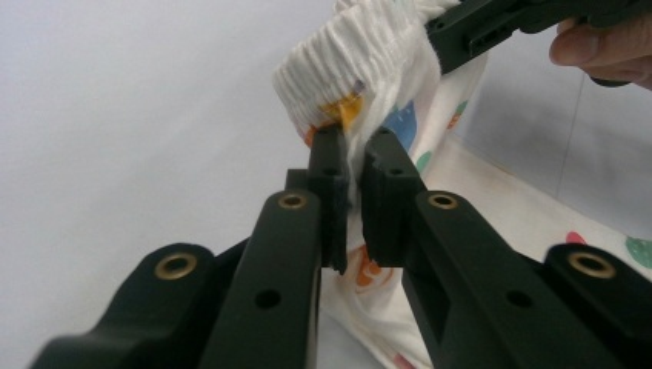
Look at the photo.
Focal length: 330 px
nearer of pixel (93, 108) and pixel (40, 212) = pixel (40, 212)
sensor-to-pixel (172, 171) distance (cm) = 16.1
Distance (pixel (93, 108), pixel (40, 212)) (cm) = 5.9
spatial distance pixel (435, 320) to pixel (172, 171) (cm) = 13.8
farther one between pixel (435, 320) and pixel (331, 91) = pixel (331, 91)
depth excess of pixel (518, 120) over pixel (382, 79) (cm) = 14.0
